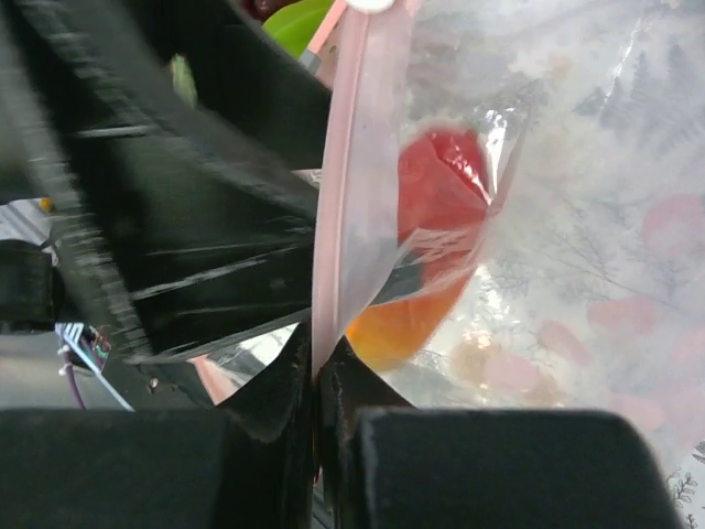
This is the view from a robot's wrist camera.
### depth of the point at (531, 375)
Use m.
Approx. 0.339 metres.

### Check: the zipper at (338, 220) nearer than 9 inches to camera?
Yes.

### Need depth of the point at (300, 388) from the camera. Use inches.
Approx. 3.6 inches.

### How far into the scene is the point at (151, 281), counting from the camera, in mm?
Approx. 117 millimetres.

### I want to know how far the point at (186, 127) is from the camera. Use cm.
Approx. 9.7 centimetres.

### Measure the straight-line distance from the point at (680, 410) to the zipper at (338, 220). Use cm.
Approx. 29.2 centimetres.

